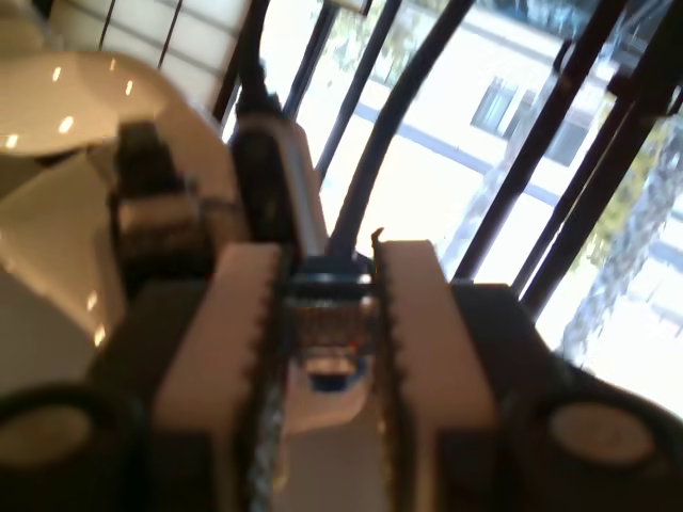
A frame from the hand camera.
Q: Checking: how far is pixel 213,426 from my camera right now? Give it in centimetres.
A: 7.1
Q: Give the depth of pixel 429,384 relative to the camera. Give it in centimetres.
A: 7.8
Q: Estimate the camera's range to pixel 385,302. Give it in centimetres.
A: 9.7
